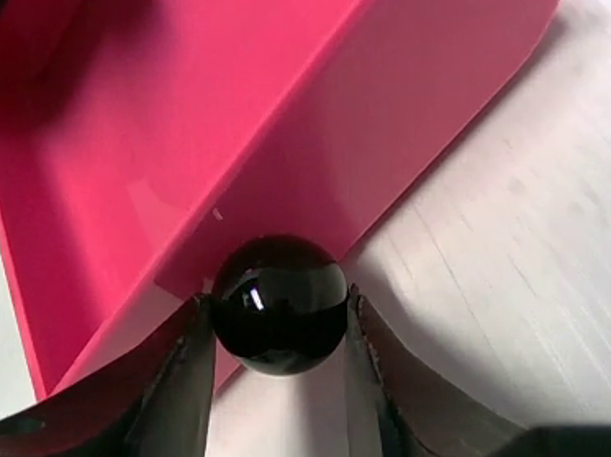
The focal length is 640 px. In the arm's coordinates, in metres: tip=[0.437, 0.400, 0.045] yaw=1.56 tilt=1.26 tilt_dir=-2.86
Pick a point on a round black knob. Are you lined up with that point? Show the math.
Round black knob: at (279, 294)
Going straight down, the gripper lands at: (283, 308)
Offset right in the picture ≈ 0.016 m
Offset up in the picture ≈ -0.001 m
Picture right, in the arm's axes = (cos(yaw), sin(yaw)) = (cos(1.56), sin(1.56)) = (0.011, 1.000)
Picture up, in the arm's axes = (-sin(yaw), cos(yaw)) = (-1.000, 0.011)
Move = offset right * picture right + offset up * picture up = 0.016 * (0.011, 1.000) + (-0.001) * (-1.000, 0.011) = (0.001, 0.016) m
Goal = tip + move = (0.437, 0.400) + (0.001, 0.016) = (0.438, 0.416) m
Distance to move = sqrt(0.001^2 + 0.016^2) = 0.016 m
Lined up (within 0.02 m)? 0.016 < 0.02, so yes
